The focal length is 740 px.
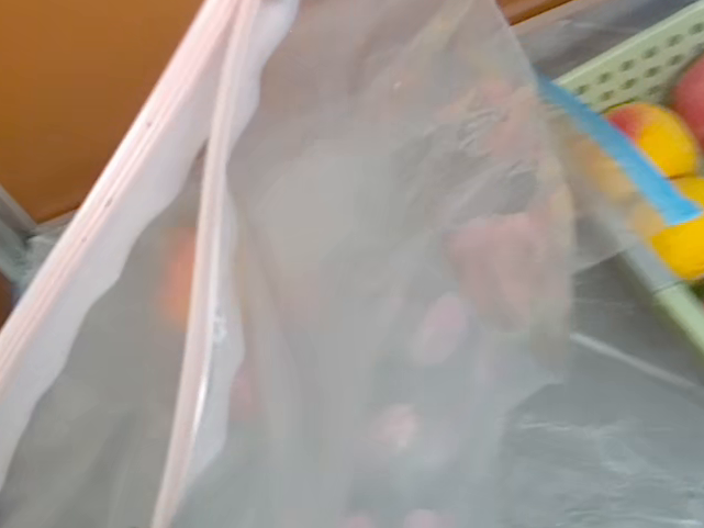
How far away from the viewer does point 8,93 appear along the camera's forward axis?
0.595 metres

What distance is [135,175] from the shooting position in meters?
0.091

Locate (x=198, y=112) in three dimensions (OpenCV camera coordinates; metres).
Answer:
(-0.021, -0.019, 0.098)

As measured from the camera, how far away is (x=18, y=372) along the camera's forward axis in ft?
0.306

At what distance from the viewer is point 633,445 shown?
477mm

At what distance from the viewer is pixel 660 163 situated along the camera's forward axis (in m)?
0.495

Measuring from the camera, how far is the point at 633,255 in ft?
1.438

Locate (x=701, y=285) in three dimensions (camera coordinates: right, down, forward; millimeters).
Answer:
(181, 7, 473)

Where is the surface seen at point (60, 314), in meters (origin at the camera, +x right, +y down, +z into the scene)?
(-0.038, 0.006, 0.093)

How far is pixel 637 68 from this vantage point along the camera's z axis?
51.8cm

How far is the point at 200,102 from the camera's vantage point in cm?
9.8

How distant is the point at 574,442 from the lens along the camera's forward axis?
484 mm
